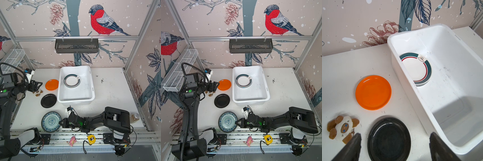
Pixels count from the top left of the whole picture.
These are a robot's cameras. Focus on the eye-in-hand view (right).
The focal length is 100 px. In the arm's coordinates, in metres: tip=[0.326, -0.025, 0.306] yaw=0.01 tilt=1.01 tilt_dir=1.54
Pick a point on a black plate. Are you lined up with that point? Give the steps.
Black plate: pixel (389, 142)
Spot straight below the gripper: (387, 142)
Gap right in the picture ≈ 0.004 m
Gap up in the picture ≈ -0.001 m
Picture right, in the arm's axes = (cos(yaw), sin(yaw)) = (cos(0.01), sin(0.01)) = (1.000, 0.010)
Picture up, in the arm's axes = (-sin(yaw), cos(yaw)) = (-0.010, 1.000)
Move = gap right * picture right + gap up * picture up = 0.004 * (1.000, 0.010) + (-0.001) * (-0.010, 1.000) = (0.004, -0.001) m
Goal = tip + move = (0.326, -0.025) + (0.004, -0.001) = (0.330, -0.026) m
Length of the move = sqrt(0.004^2 + (-0.001)^2) = 0.004 m
Lined up (within 0.02 m)? 0.004 < 0.02, so yes
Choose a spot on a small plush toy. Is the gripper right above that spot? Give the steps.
Small plush toy: pixel (342, 129)
Spot straight below the gripper: (387, 142)
Gap right in the picture ≈ -0.156 m
Gap up in the picture ≈ 0.035 m
Picture right, in the arm's axes = (cos(yaw), sin(yaw)) = (cos(0.01), sin(0.01)) = (1.000, 0.010)
Picture up, in the arm's axes = (-sin(yaw), cos(yaw)) = (-0.010, 1.000)
Move = gap right * picture right + gap up * picture up = -0.156 * (1.000, 0.010) + 0.035 * (-0.010, 1.000) = (-0.156, 0.033) m
Goal = tip + move = (0.326, -0.025) + (-0.156, 0.033) = (0.170, 0.008) m
Length of the move = sqrt((-0.156)^2 + 0.033^2) = 0.159 m
Lined up (within 0.02 m)? 0.159 >= 0.02, so no
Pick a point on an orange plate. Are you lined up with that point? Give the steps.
Orange plate: pixel (373, 92)
Spot straight below the gripper: (387, 142)
Gap right in the picture ≈ -0.070 m
Gap up in the picture ≈ 0.178 m
Picture right, in the arm's axes = (cos(yaw), sin(yaw)) = (cos(0.01), sin(0.01)) = (1.000, 0.010)
Picture up, in the arm's axes = (-sin(yaw), cos(yaw)) = (-0.010, 1.000)
Move = gap right * picture right + gap up * picture up = -0.070 * (1.000, 0.010) + 0.178 * (-0.010, 1.000) = (-0.072, 0.177) m
Goal = tip + move = (0.326, -0.025) + (-0.072, 0.177) = (0.254, 0.152) m
Length of the move = sqrt((-0.072)^2 + 0.177^2) = 0.191 m
Lined up (within 0.02 m)? 0.191 >= 0.02, so no
